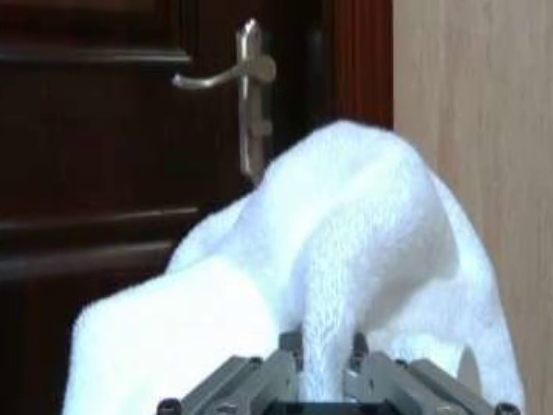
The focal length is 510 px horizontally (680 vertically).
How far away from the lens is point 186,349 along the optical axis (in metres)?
0.188

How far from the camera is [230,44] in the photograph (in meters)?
0.603

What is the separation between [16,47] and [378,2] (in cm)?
38.8

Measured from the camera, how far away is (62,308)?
56.9 cm

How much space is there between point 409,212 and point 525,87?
0.513 metres

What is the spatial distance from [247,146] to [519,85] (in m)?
0.349

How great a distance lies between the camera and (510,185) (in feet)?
2.063

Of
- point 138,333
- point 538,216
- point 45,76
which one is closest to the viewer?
point 138,333

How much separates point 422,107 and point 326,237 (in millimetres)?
427

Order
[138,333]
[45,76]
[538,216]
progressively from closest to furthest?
1. [138,333]
2. [45,76]
3. [538,216]

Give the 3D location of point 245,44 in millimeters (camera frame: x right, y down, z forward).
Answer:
(-38, -148, 602)

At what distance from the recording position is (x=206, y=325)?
7.64 inches

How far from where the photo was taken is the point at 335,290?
0.596 ft

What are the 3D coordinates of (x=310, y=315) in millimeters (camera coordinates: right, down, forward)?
(12, 28, 180)

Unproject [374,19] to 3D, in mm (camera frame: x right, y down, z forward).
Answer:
(104, -152, 530)

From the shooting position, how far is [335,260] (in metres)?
0.186

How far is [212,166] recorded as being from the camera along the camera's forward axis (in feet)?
1.991

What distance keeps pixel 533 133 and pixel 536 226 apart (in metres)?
0.092

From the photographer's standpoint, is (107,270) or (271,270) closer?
(271,270)

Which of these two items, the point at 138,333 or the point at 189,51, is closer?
the point at 138,333

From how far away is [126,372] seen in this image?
18.5 centimetres

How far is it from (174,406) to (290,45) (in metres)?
0.509

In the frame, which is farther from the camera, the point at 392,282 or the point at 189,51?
the point at 189,51
